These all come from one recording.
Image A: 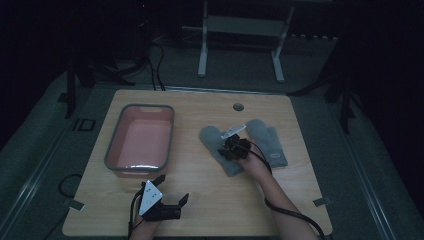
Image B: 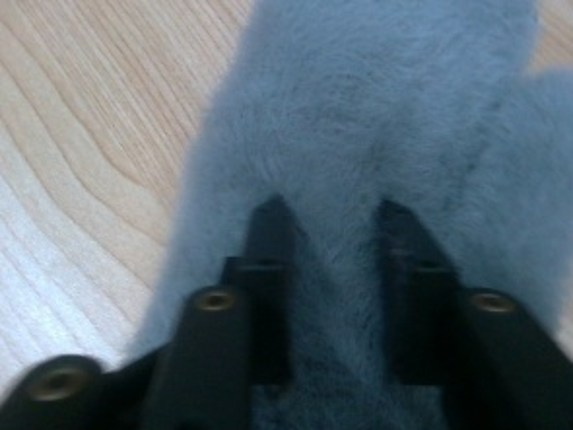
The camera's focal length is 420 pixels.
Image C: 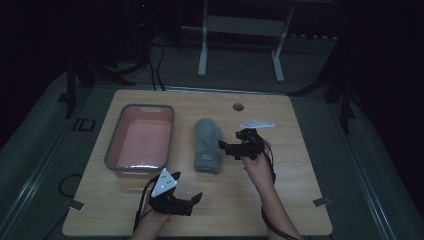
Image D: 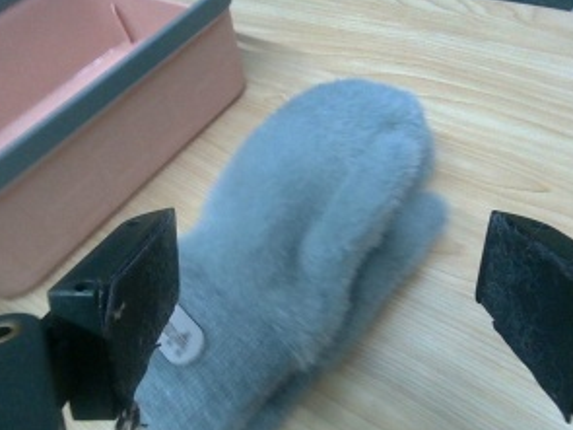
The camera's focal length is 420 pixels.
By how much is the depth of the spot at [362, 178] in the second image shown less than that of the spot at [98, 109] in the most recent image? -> 0.135m
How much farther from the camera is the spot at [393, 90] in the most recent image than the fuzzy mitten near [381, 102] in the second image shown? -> 0.123m
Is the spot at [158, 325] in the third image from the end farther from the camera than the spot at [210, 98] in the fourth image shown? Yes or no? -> no
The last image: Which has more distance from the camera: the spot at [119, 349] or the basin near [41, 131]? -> the basin near [41, 131]
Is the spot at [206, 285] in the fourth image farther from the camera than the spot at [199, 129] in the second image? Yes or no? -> yes
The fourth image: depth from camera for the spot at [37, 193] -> 0.238m
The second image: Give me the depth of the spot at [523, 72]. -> 0.125m
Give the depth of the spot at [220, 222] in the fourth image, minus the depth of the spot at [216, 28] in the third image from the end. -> 0.058m
